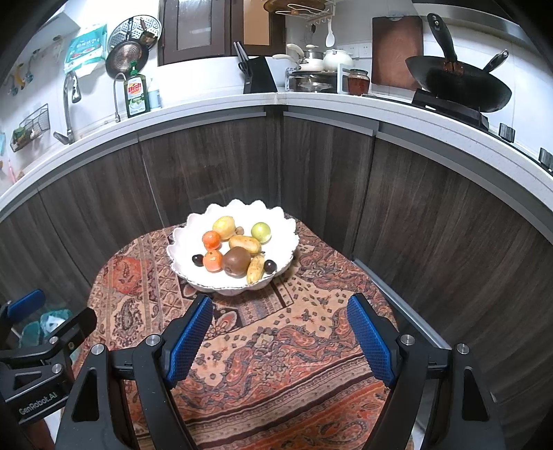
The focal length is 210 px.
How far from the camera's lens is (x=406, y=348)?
6.6cm

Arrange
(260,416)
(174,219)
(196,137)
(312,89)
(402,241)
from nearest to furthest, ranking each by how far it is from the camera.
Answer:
(260,416) → (402,241) → (196,137) → (174,219) → (312,89)

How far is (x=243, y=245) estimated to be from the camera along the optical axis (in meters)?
0.453

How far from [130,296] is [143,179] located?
343 mm

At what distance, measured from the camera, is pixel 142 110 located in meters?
0.696

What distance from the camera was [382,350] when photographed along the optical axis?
0.228 ft

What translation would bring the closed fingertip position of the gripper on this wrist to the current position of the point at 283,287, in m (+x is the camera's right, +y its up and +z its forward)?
(0.005, -0.062, 0.282)

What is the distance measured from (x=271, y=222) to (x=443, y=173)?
1.284 ft

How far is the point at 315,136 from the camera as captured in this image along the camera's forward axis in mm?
506

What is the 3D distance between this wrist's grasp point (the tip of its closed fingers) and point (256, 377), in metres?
0.227

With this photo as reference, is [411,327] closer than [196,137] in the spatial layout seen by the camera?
Yes

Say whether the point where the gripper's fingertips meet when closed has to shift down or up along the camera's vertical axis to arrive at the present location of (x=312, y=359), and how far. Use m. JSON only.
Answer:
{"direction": "down", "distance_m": 0.155}

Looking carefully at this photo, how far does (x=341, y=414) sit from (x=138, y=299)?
43.5cm

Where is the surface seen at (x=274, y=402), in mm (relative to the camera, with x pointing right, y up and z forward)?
(-7, -234, 238)

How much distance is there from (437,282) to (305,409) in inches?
12.87

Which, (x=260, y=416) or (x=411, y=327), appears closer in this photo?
(x=260, y=416)

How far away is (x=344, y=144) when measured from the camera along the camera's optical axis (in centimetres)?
43.2

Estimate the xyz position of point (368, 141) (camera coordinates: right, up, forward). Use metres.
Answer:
(0.177, 0.191, 0.370)

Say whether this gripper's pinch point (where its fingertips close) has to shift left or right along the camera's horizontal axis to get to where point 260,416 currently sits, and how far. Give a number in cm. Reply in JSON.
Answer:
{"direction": "left", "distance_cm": 2.8}

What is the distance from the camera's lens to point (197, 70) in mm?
779

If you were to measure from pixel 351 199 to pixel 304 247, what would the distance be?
158mm

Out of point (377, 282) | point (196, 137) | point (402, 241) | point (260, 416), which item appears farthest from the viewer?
point (196, 137)

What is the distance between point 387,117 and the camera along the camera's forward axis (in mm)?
295

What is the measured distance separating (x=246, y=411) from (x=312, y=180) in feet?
1.852

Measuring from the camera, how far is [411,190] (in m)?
0.330

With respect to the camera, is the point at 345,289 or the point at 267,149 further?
the point at 267,149

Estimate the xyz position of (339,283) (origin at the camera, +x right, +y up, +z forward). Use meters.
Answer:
(0.118, -0.092, 0.408)
